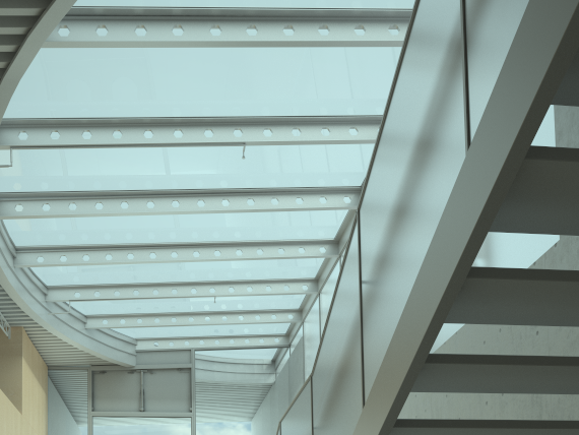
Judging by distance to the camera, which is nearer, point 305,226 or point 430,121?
point 430,121

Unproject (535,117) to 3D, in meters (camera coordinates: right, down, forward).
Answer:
(0.62, -0.23, 2.38)

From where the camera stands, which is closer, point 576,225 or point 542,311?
point 576,225

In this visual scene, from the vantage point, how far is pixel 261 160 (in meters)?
10.4

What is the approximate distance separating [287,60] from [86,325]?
27.1ft

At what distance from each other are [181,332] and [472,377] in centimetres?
1384

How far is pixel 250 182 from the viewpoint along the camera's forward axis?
10.9 meters

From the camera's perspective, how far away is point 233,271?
45.5 ft

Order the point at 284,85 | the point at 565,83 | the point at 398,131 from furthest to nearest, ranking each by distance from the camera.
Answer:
the point at 284,85
the point at 398,131
the point at 565,83

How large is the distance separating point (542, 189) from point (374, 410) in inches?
53.5

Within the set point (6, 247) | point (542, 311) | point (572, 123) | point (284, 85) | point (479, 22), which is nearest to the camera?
point (479, 22)

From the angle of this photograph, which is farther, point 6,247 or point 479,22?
point 6,247

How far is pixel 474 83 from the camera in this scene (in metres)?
2.85

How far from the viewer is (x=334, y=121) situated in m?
9.74

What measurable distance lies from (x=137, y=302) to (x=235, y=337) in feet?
10.1

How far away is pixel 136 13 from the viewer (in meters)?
7.83

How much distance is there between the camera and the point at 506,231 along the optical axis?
3001 millimetres

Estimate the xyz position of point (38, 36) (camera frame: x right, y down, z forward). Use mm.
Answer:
(-1802, -1213, 7024)

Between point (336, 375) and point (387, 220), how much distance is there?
119cm

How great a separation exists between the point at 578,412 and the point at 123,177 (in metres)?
6.69

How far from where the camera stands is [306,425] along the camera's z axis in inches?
220

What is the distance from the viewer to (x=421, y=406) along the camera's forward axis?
8.29 m

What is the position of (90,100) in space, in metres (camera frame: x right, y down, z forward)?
(-1.86, -1.02, 8.96)
